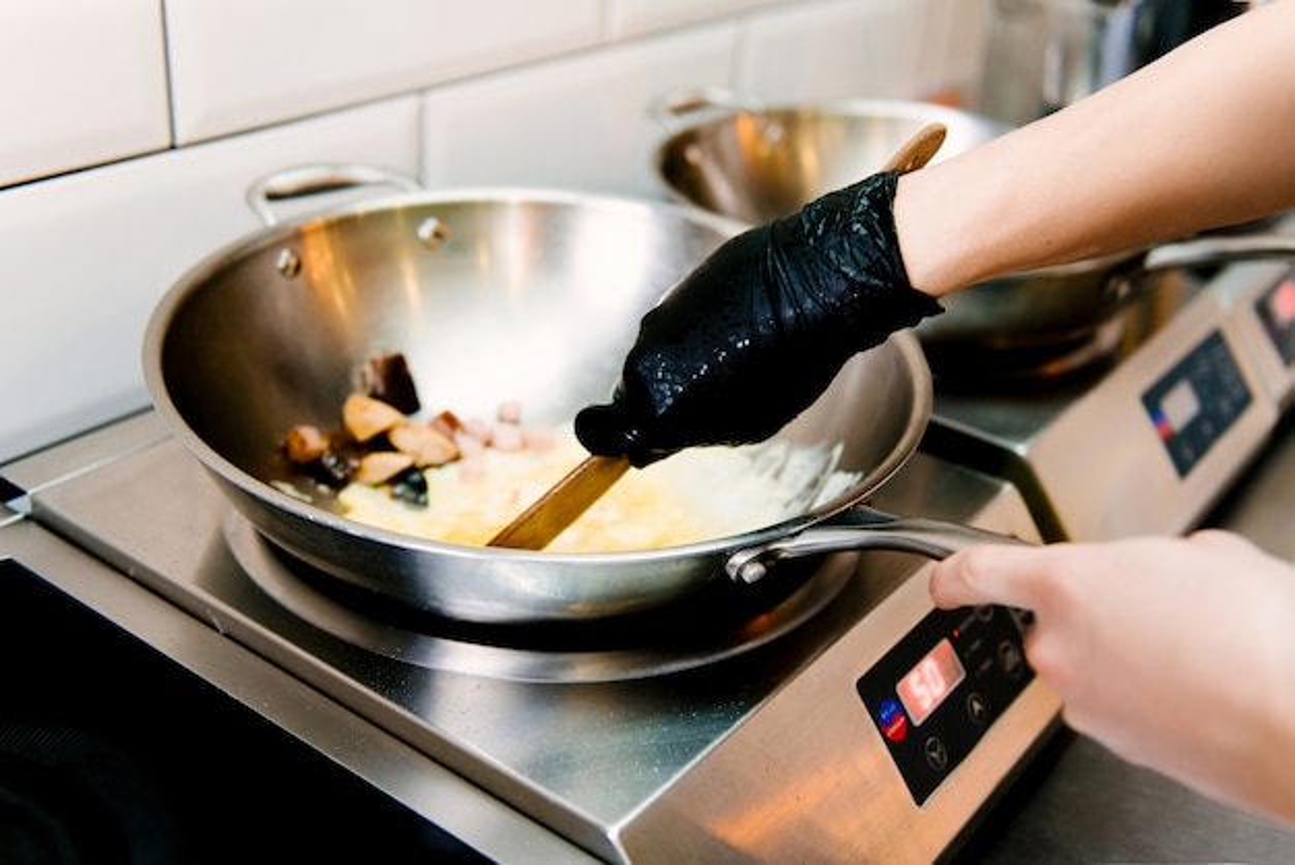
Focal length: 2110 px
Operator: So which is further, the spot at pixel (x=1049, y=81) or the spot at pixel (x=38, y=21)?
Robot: the spot at pixel (x=1049, y=81)
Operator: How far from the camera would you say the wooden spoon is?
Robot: 926 mm
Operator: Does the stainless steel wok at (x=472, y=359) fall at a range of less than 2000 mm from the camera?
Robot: yes
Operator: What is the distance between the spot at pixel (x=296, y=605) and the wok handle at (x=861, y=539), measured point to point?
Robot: 250 mm
